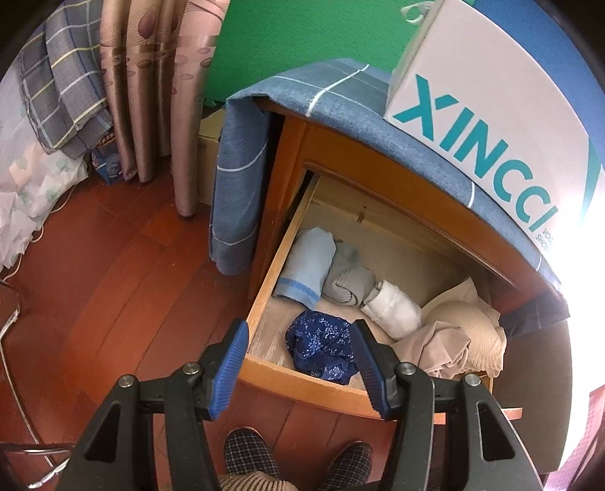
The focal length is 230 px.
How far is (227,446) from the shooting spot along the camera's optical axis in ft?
1.102

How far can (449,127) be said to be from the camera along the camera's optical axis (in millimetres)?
112

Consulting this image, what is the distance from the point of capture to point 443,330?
0.800ft

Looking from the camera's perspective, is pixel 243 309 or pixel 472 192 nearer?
pixel 472 192

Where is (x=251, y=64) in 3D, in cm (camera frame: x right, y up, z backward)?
(-12.8, 53.2, -45.8)

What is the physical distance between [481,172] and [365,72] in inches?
10.18

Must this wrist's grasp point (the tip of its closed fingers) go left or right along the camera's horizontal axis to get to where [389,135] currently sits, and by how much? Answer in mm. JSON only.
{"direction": "right", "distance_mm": 58}

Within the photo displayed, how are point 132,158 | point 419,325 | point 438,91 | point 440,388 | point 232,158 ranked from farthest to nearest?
point 132,158
point 419,325
point 232,158
point 438,91
point 440,388

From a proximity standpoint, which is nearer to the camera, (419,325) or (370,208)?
(419,325)

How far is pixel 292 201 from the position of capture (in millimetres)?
286

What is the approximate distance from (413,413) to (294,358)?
199 mm

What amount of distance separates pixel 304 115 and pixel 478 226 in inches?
8.38

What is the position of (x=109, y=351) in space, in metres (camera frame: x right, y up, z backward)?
(-0.446, -0.218, -0.379)

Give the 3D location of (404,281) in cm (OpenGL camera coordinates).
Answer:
(17.5, -3.7, -35.5)

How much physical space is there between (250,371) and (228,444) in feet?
1.258

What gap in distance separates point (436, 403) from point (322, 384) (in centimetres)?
8.5

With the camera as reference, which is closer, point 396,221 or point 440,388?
point 440,388

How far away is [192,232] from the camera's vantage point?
0.602 metres

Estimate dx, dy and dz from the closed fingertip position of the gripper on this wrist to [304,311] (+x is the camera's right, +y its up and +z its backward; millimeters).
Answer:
(8, -28, -141)

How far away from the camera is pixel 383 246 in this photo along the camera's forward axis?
38.0cm

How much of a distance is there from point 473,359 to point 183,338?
55.4 cm

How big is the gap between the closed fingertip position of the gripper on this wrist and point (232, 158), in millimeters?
138

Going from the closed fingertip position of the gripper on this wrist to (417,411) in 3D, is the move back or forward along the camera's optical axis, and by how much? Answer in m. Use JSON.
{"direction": "back", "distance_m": 0.079}

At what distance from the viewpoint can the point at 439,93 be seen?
98mm

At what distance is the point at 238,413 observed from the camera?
407 mm

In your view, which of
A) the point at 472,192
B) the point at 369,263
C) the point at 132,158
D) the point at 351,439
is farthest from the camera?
the point at 132,158

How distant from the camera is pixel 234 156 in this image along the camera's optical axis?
173 millimetres
